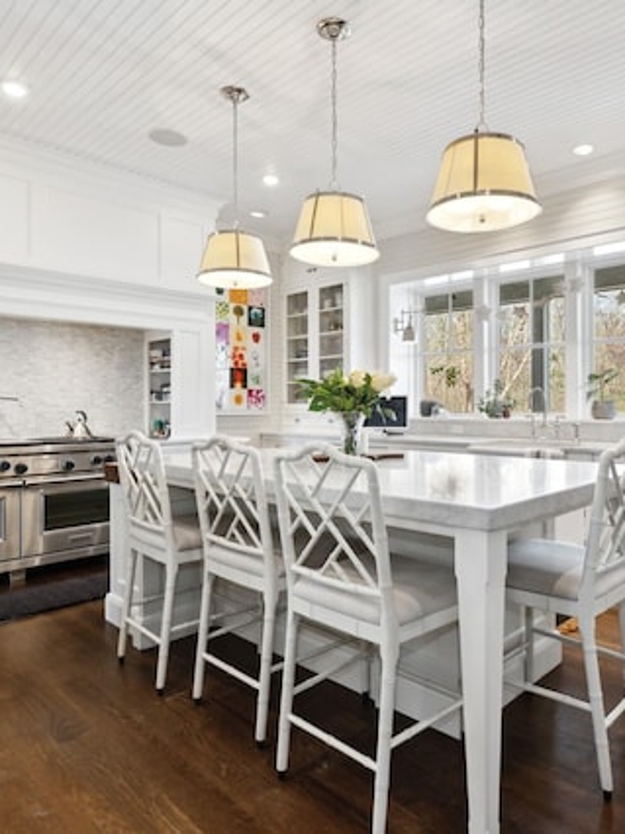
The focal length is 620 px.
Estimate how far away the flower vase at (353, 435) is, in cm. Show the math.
Edges: (353, 411), (353, 454)
Real size ≈ 18.9 cm
Size in the image = 454 - 411 = 43 px
Distance = focal length * real size / size in the image = 620 * 18.9 / 43 = 272.5 cm
